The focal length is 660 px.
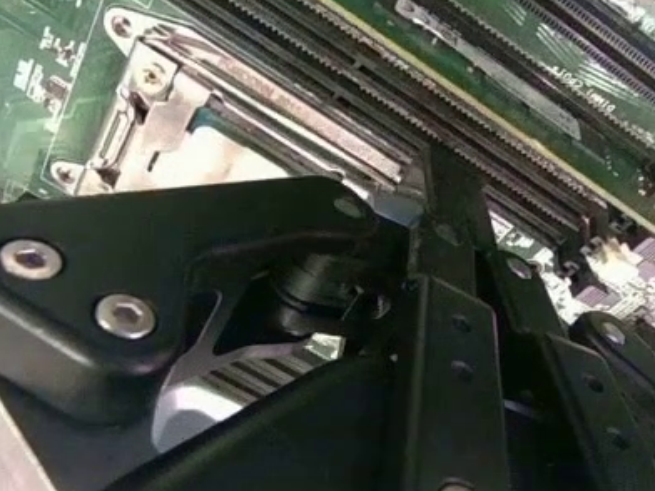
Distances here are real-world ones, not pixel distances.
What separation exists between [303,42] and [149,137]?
52 mm

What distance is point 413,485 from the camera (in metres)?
0.07

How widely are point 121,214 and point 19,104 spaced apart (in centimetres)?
12.6

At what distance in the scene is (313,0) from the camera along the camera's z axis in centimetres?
14.7

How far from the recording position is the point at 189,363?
9.9 cm

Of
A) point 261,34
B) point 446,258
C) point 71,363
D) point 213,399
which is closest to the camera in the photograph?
point 71,363

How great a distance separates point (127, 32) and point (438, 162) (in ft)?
0.29

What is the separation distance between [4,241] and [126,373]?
0.02m

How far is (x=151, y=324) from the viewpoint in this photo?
0.08 m

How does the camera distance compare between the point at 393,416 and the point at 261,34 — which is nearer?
the point at 393,416

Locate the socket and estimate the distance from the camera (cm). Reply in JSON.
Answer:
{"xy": [172, 101], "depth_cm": 17.3}

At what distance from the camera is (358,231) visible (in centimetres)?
11.5

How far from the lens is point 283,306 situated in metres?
0.11

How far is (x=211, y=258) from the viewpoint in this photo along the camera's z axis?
0.09 metres

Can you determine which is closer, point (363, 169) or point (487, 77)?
point (487, 77)

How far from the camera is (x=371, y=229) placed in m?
0.12

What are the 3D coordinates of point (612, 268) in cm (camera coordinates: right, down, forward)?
(7.0, 0.6, 15.8)

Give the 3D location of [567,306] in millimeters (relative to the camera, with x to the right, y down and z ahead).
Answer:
(71, 18, 192)
